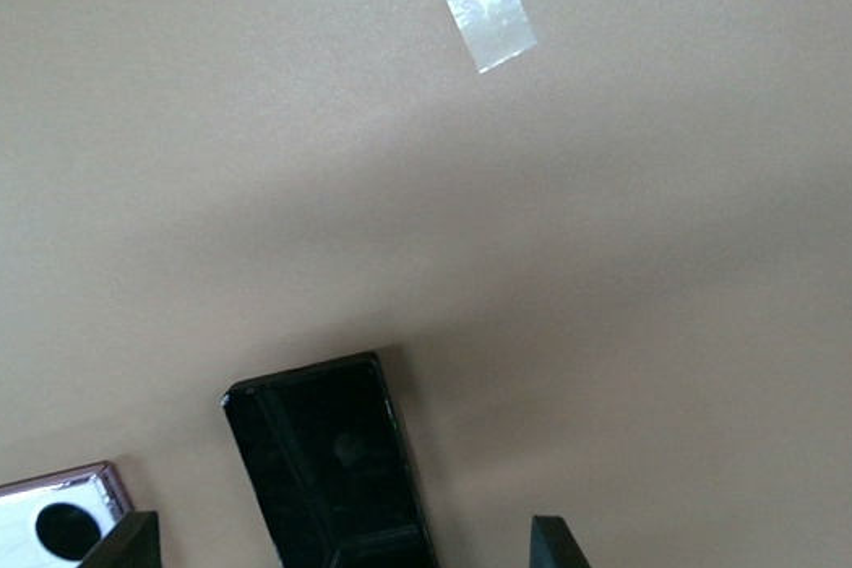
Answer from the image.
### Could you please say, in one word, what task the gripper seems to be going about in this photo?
Grasping

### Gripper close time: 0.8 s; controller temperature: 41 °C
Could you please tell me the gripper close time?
0.8 s

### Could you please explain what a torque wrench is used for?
A torque wrench is used to tighten a bolt or nut to a specific torque.

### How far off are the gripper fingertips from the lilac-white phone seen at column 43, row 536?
The gap between the jaw tips and the lilac-white phone seen at column 43, row 536 is about 201 mm.

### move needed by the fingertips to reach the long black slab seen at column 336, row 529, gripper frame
The three-part move needed to put the fingertips on the long black slab seen at column 336, row 529 is 13 mm left, 57 mm down and 117 mm forward.

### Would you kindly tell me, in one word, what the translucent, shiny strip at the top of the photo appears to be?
Tape

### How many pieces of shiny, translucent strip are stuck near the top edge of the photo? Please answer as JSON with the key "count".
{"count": 1}

